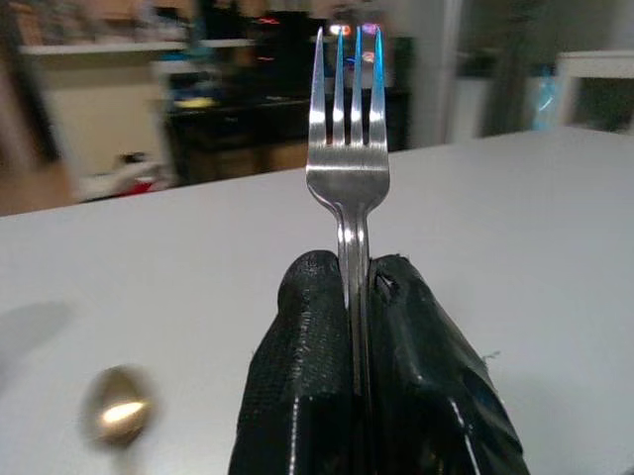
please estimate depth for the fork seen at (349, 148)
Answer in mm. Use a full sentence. The camera's distance to the fork seen at (349, 148) comes out to 123 mm.
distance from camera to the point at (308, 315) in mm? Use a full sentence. The camera's distance to the point at (308, 315) comes out to 71 mm.
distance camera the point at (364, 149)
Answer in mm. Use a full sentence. From where the picture was taken, the point at (364, 149) is about 122 mm away.
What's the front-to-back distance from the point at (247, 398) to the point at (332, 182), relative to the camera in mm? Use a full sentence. Relative to the camera, the point at (332, 182) is deeper than the point at (247, 398) by 56 mm.
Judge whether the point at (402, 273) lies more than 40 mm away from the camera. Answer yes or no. yes
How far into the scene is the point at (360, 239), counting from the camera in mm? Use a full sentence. In this image, the depth of the point at (360, 239) is roughly 108 mm.
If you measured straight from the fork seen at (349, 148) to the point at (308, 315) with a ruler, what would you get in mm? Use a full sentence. The point at (308, 315) lies at a distance from the fork seen at (349, 148) of about 67 mm.
